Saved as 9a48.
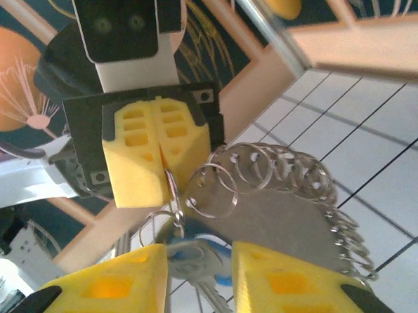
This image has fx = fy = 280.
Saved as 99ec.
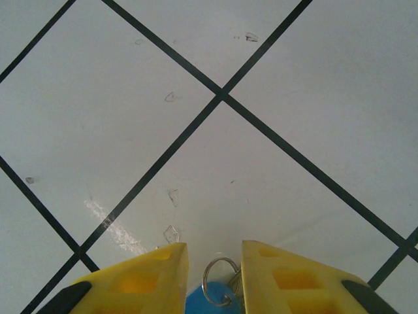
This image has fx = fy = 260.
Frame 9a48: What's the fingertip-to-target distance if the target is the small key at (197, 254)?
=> Around 1.9 cm, I'd say.
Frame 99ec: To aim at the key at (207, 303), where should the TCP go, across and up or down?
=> Slide 0.2 cm left and 2.6 cm down.
